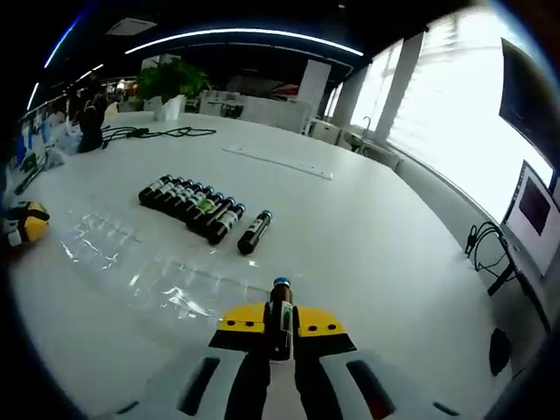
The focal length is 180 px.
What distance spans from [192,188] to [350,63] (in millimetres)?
5730

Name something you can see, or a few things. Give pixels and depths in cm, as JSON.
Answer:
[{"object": "white table", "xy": [367, 236], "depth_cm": 28.3}]

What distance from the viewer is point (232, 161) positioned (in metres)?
0.393

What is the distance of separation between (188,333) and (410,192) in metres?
0.847

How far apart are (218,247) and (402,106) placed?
253.2 cm

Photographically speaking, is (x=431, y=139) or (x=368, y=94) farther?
(x=368, y=94)

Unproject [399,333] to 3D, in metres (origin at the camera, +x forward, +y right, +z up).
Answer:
(0.142, 0.121, -0.128)

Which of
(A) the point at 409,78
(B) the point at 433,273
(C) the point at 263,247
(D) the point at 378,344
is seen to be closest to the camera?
(D) the point at 378,344

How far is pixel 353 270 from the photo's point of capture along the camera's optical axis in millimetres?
211

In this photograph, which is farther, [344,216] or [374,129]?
[374,129]

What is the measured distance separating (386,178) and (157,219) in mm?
790

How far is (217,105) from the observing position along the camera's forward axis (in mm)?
3637

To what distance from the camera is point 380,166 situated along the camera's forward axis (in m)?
0.879

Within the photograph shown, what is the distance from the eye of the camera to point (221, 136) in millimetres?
568

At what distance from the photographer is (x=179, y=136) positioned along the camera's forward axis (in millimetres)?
484

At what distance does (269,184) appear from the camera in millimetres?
345

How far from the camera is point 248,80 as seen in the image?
464.8 centimetres

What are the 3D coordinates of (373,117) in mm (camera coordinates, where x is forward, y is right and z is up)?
(2775, 1563, 1785)
